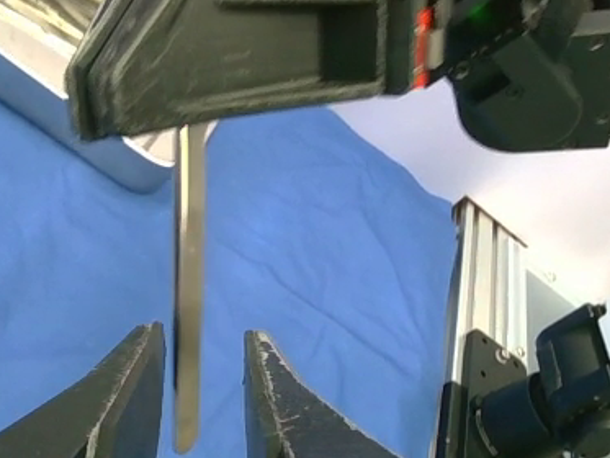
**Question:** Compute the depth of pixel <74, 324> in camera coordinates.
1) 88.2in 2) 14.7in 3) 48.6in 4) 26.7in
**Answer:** 2

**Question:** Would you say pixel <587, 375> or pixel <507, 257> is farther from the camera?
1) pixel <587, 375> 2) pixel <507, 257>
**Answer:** 2

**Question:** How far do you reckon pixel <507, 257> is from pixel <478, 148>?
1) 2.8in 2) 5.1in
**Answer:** 2

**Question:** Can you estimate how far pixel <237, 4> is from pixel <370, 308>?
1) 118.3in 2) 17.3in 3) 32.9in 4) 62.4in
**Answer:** 2

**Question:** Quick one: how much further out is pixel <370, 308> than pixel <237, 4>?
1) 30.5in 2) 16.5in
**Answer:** 2

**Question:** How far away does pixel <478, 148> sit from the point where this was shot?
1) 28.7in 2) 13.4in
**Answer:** 1

